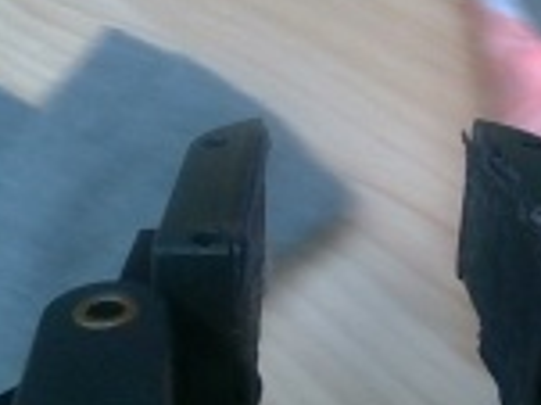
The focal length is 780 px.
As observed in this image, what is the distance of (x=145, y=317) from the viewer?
0.071m

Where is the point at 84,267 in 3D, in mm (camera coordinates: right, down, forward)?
(-44, 15, 188)

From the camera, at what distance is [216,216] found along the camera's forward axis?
81 millimetres

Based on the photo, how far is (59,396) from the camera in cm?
6.2

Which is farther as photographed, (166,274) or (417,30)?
(417,30)

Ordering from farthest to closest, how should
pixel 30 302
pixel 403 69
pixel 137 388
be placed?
pixel 403 69
pixel 30 302
pixel 137 388

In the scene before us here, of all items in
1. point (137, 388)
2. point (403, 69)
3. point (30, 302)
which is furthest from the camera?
point (403, 69)

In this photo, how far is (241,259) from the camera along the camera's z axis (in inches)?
3.00

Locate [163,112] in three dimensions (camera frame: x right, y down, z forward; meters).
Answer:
(-0.029, -0.025, 0.214)

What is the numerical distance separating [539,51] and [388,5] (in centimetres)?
6.7

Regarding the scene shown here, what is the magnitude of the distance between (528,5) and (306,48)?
0.222 ft

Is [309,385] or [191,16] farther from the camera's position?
[191,16]

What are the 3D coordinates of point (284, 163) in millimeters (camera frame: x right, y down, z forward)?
(4, -11, 208)

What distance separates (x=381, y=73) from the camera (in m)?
0.236

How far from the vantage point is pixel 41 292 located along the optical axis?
184 mm

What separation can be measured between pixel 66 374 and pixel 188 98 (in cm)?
15.8

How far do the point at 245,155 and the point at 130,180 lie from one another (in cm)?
11.2

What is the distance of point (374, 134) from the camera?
0.224m

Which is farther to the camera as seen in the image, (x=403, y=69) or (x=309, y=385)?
(x=403, y=69)

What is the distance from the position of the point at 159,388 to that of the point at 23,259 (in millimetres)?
136

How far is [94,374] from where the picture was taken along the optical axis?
0.210 ft

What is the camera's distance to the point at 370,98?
230 mm
